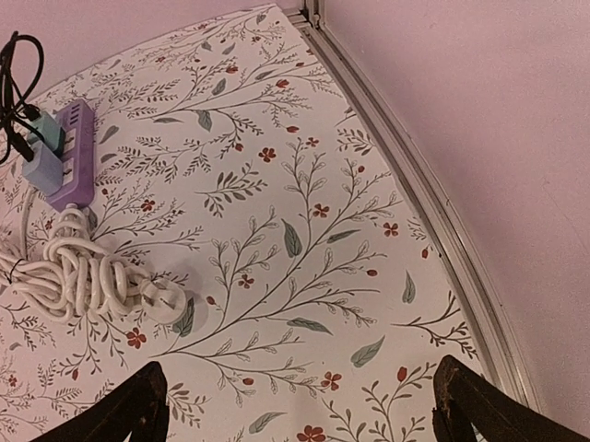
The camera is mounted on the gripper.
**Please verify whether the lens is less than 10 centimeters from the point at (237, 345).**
no

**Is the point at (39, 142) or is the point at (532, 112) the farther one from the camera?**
point at (39, 142)

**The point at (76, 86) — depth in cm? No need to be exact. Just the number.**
39

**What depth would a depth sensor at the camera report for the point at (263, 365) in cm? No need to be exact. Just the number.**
22

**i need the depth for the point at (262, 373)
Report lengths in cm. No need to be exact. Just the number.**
22

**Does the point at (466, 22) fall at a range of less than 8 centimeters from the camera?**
no

